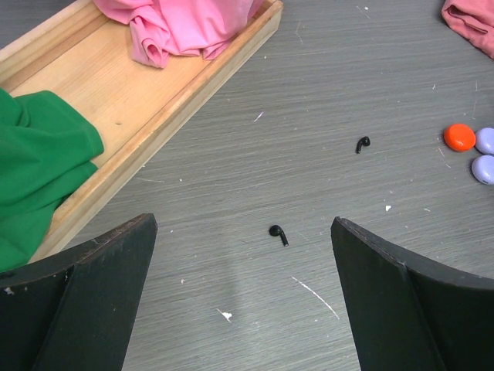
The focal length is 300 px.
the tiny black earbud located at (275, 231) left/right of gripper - Right
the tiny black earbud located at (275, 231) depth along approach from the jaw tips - 132 mm
